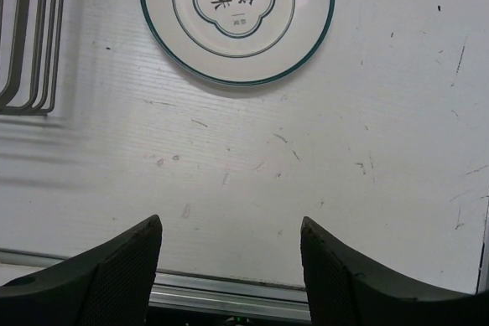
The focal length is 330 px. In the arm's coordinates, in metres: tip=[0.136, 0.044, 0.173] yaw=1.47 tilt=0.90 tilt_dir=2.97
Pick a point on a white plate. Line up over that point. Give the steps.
White plate: pixel (235, 33)
Going straight down, the gripper lands at: (222, 207)
Offset right in the image ~ 0.011 m
Offset up in the image ~ 0.167 m
Image right, in the arm's axes = (cos(yaw), sin(yaw)) = (cos(1.47), sin(1.47)) = (0.101, 0.995)
Image up, in the arm's axes = (-sin(yaw), cos(yaw)) = (-0.995, 0.101)
Move = offset right * image right + offset up * image up = 0.011 * (0.101, 0.995) + 0.167 * (-0.995, 0.101) = (-0.165, 0.028) m
Target = tip + move = (0.136, 0.044) + (-0.165, 0.028) = (-0.029, 0.072) m
Length of the move = sqrt((-0.165)**2 + 0.028**2) = 0.167 m
Lined up already (within 0.02 m)? 0.167 >= 0.02, so no
